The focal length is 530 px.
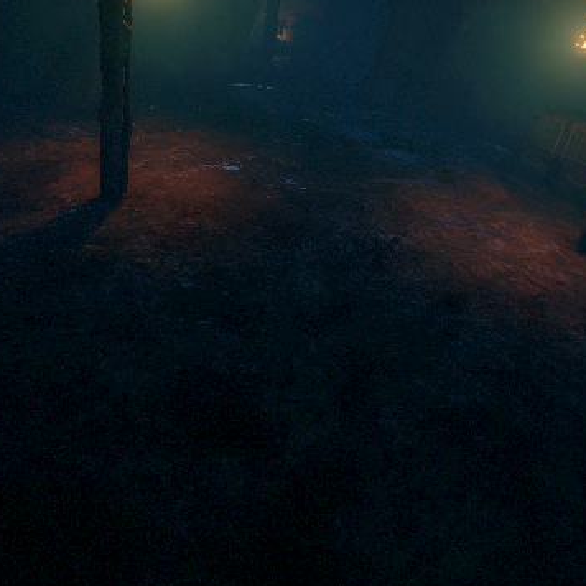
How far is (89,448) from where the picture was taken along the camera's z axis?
15.9 ft

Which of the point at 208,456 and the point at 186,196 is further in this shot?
the point at 186,196

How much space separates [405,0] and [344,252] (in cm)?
1117

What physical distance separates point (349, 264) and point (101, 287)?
3.70 metres

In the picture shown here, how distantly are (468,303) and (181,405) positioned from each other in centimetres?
458

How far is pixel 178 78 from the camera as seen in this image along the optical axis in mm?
15110

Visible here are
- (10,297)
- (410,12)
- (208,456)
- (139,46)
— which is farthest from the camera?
(410,12)

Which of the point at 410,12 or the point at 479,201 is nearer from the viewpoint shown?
the point at 479,201

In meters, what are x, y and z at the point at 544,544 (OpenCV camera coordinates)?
(2.14, 2.09, 4.88)

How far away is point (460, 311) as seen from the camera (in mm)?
7705

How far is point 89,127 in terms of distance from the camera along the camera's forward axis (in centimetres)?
1134

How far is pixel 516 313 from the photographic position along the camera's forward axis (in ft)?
26.2

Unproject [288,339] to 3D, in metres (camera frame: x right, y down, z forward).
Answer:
(-0.05, 0.53, 6.53)

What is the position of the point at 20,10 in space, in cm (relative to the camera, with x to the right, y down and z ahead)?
(-670, -693, 1202)

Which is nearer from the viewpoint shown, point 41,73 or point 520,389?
point 520,389

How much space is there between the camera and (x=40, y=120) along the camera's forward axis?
1123 centimetres

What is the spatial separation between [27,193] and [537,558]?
8.29m

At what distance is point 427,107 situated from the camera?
16.7m

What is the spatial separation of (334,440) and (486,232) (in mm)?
6297

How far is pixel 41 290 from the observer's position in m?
6.29

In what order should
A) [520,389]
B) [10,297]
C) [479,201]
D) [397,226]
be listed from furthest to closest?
[479,201] → [397,226] → [520,389] → [10,297]

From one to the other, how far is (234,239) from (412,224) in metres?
3.52

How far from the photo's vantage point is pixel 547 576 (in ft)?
15.2
